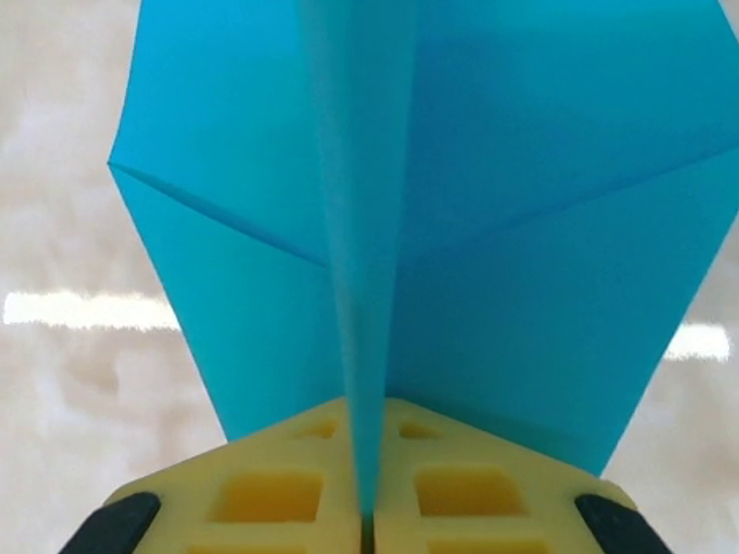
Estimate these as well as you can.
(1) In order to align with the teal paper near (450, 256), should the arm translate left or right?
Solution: right
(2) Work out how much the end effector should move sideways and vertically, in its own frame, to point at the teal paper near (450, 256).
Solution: right: 11 millimeters, up: 24 millimeters
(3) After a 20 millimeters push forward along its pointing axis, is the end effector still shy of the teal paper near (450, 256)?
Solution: no
